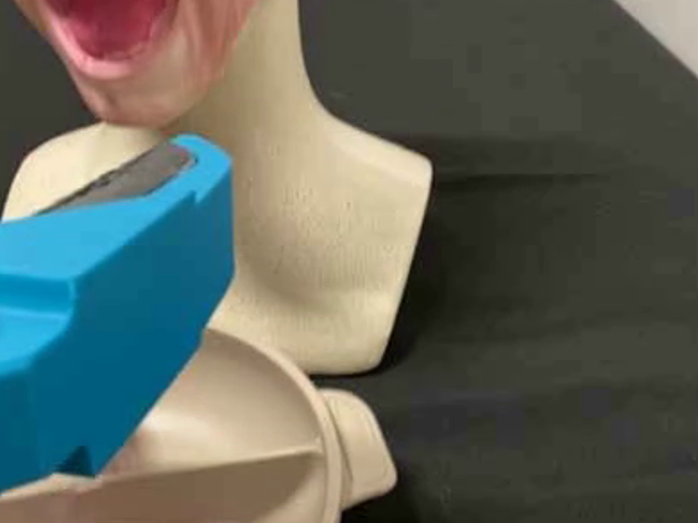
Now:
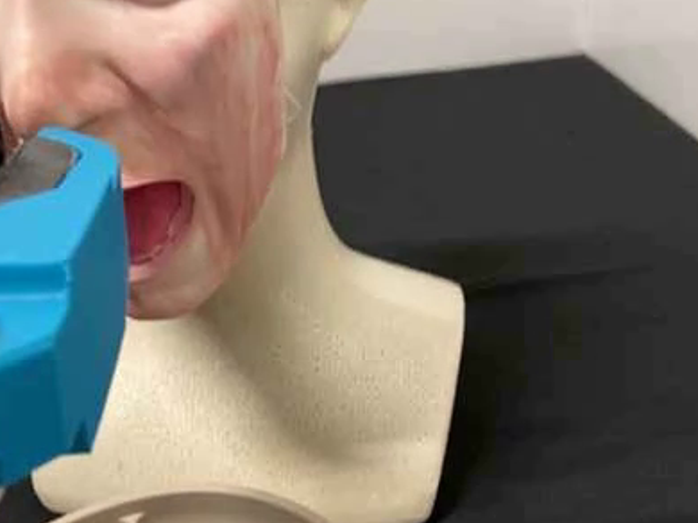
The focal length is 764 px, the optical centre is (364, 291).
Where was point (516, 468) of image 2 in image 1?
[463, 333]
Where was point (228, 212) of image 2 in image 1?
[210, 19]
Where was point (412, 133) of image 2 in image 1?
[405, 33]
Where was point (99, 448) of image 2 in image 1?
hidden
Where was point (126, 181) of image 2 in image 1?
out of view
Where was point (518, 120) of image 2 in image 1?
[511, 33]
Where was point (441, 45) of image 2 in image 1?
out of view
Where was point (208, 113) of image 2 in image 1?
out of view
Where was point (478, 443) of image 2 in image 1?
[431, 310]
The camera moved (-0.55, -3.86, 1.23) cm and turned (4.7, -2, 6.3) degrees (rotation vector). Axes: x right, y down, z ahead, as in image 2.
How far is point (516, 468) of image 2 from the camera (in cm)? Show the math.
Match in image 1: (463, 333)
Lens distortion: small
With the camera's turn undone = (463, 333) rotated by (-4.7, 2, -6.3) degrees = (499, 384)
Disparity in y = 384 - 468 = -84 px
Pixels from centre = 384 - 291 = 93 px
Depth = (focal length × move down - pixels from centre × move ahead) / disparity = (764 × (-3.86) - 93 × 1.23) / (-84) = (-2949.04 - 114.39) / (-84) = -3063.43 / (-84) = 36.5 cm
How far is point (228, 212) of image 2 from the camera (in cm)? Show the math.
Match in image 1: (210, 19)
Lens distortion: small
With the camera's turn undone = (210, 19) rotated by (-4.7, 2, -6.3) degrees = (216, 106)
Disparity in y = 106 - 212 = -106 px
Pixels from centre = 106 - 291 = -185 px
Depth = (focal length × move down - pixels from centre × move ahead) / disparity = (764 × (-3.86) - (-185) × 1.23) / (-106) = (-2949.04 - (-227.55)) / (-106) = -2721.49 / (-106) = 25.7 cm
